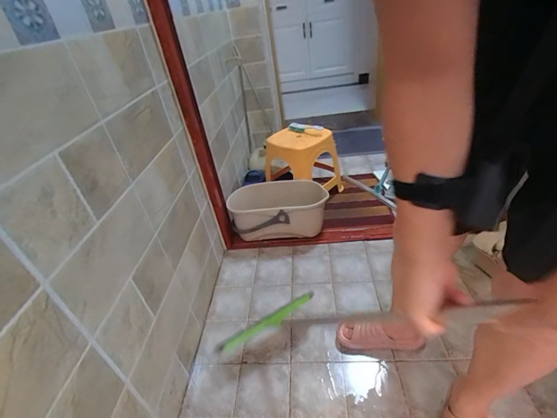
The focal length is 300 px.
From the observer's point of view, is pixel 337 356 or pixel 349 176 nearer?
pixel 337 356

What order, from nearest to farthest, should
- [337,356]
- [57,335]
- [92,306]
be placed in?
[57,335] → [92,306] → [337,356]

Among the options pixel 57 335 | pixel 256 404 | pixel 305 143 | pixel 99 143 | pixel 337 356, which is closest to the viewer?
pixel 57 335

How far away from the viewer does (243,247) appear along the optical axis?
1.360 m

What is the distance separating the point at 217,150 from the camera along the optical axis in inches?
57.36

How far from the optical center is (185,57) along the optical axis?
104.9 centimetres

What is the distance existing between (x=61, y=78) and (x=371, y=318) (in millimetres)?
977

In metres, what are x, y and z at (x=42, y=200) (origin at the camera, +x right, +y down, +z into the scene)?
(-0.364, -0.013, 0.470)

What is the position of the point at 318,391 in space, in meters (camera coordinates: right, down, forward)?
(0.108, 0.493, 0.823)

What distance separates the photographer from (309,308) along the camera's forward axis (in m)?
1.044

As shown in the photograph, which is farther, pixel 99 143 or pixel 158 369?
pixel 158 369

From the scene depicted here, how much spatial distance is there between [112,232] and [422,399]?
86.3cm

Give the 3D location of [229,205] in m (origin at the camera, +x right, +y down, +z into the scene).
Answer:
(-0.214, -0.015, 1.318)

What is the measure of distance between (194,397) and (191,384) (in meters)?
0.038

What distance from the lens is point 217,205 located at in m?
1.255

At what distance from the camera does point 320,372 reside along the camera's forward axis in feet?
2.850

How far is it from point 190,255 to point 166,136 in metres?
0.383

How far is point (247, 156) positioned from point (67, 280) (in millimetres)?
1488

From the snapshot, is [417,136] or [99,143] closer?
[417,136]

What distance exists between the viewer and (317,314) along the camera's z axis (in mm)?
1028

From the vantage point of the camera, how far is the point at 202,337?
1.019 m

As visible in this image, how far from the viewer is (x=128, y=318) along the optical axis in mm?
656

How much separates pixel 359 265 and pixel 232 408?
26.05 inches
